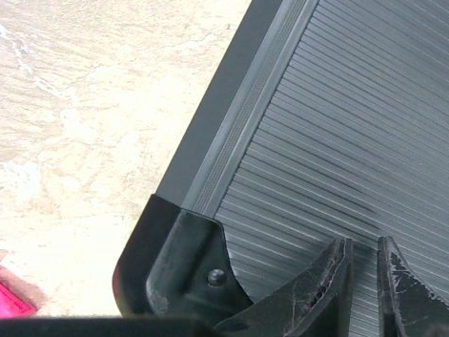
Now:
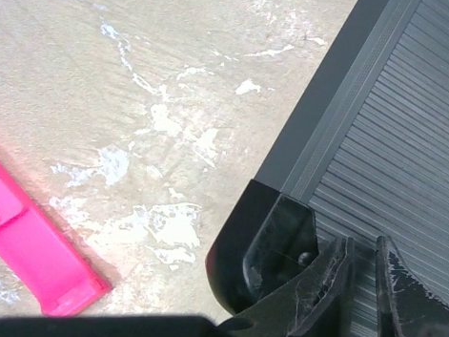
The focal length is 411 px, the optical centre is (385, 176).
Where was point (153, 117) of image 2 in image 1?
[64, 124]
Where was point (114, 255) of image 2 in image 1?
[35, 275]
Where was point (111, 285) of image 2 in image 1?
[34, 307]
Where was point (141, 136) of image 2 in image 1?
[52, 145]
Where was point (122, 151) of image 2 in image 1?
[31, 163]
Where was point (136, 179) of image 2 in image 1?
[52, 192]
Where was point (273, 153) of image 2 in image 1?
[173, 164]
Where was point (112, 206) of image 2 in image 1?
[27, 223]
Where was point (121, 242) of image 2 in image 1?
[41, 261]
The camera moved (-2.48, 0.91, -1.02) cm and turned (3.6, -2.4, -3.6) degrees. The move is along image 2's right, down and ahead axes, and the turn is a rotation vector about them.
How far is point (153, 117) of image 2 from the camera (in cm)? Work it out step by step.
Match in image 1: (64, 124)
Lens distortion: too large to triangulate
Depth: about 22.3 cm
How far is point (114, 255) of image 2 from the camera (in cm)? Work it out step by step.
Match in image 1: (35, 275)
Lens distortion: too large to triangulate
Depth: about 21.8 cm
